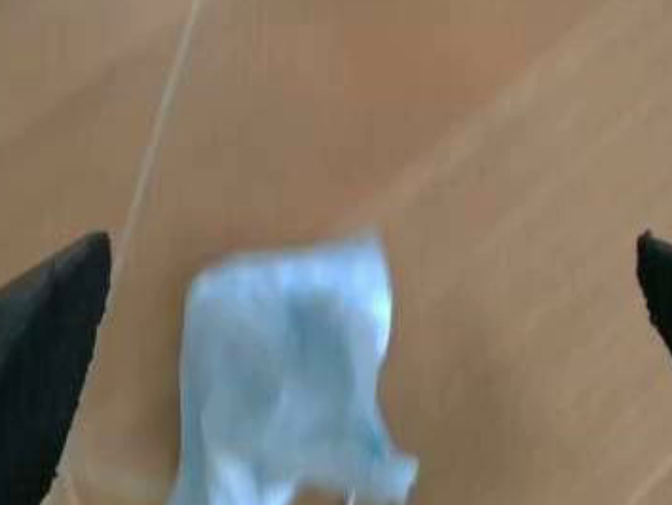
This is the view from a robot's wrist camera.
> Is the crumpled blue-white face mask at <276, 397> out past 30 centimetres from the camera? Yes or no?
no
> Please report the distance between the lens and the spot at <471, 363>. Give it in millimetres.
roughly 257 millimetres
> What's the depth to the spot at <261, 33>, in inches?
roughly 12.7 inches
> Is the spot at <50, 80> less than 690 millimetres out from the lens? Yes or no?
yes
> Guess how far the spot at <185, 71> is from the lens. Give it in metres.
roughly 0.316 metres
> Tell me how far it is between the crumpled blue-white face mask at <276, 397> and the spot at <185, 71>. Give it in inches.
roughly 6.5 inches
